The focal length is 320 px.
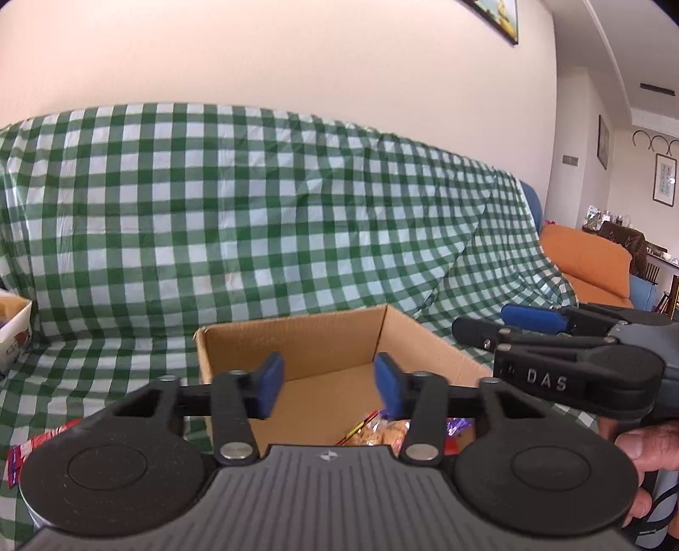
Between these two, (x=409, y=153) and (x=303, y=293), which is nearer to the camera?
(x=303, y=293)

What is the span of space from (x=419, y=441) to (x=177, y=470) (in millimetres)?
52

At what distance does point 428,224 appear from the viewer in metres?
0.806

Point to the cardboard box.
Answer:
[331, 339]

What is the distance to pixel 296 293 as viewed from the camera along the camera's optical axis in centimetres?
62.7

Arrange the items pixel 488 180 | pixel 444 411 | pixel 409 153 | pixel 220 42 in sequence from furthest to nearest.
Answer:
pixel 488 180, pixel 409 153, pixel 220 42, pixel 444 411

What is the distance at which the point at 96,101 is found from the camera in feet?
1.530

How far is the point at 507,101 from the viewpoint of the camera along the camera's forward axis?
114.3 cm

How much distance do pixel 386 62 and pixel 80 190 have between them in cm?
88.9

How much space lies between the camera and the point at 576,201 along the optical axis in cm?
225.3

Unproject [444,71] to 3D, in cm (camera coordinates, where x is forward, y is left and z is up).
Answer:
(90.7, -41.5, 77.4)

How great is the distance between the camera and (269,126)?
1.887 feet

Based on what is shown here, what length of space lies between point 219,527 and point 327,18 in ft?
3.266

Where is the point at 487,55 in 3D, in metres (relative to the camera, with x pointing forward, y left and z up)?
(0.996, -0.697, 1.013)

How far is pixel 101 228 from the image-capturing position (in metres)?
0.408

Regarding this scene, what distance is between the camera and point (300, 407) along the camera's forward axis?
1.252ft

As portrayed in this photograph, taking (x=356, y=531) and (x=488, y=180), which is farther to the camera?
(x=488, y=180)

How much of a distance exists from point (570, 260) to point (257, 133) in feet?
4.025
